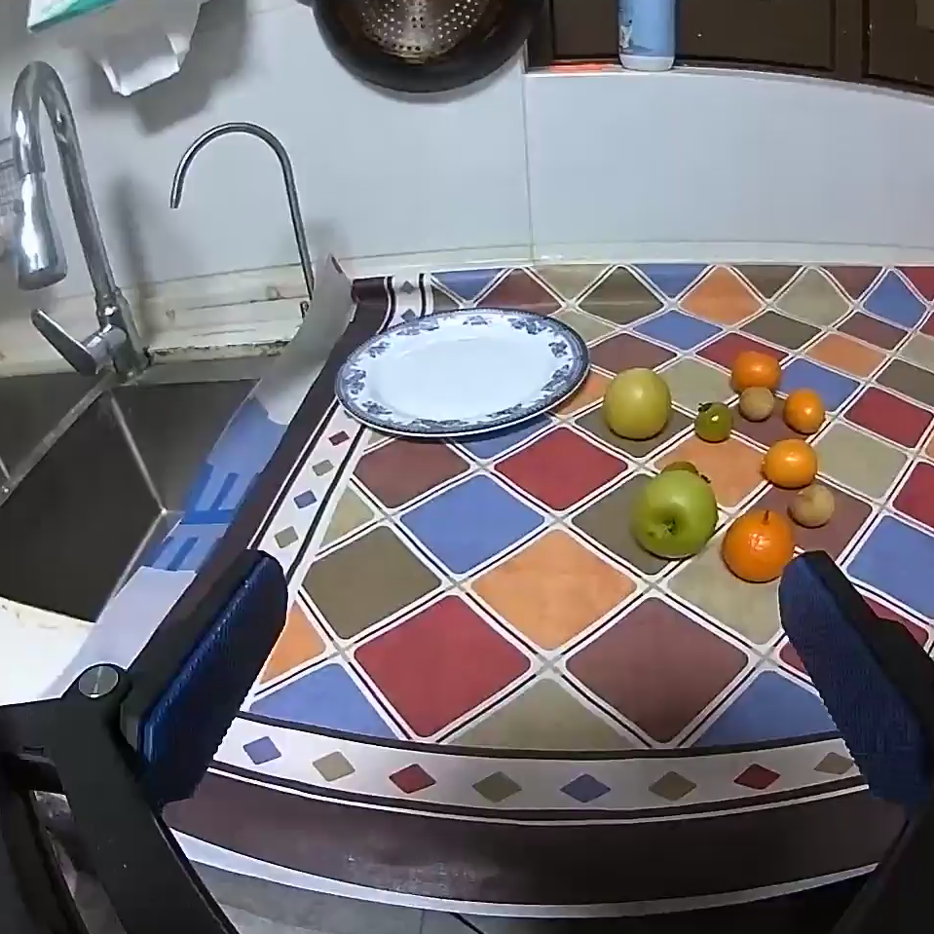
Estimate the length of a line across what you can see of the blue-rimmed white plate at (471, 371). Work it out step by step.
Actual span ≈ 21.9 cm
Opposite edges: (336, 391), (587, 355)
Span in the image = sqrt((587 - 336)^2 + (391 - 355)^2) = 254 px
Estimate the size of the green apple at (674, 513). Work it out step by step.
Actual span ≈ 5.1 cm
Opposite edges: (666, 558), (683, 469)
Span in the image = sqrt((683 - 666)^2 + (558 - 469)^2) = 91 px
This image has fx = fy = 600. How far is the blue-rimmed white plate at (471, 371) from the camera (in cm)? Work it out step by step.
Depth = focal length * actual span / span in the image = 600 * 21.9 / 254 = 51.7 cm
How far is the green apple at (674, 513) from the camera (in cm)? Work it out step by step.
Depth = focal length * actual span / span in the image = 600 * 5.1 / 91 = 33.6 cm
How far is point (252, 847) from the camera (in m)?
0.180
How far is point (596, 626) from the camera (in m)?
0.294
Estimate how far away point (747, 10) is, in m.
0.555
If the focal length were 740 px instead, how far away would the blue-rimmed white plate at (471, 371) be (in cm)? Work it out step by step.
Depth = focal length * actual span / span in the image = 740 * 21.9 / 254 = 63.8 cm
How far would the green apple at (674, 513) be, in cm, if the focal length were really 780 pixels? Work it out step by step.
Depth = focal length * actual span / span in the image = 780 * 5.1 / 91 = 43.7 cm
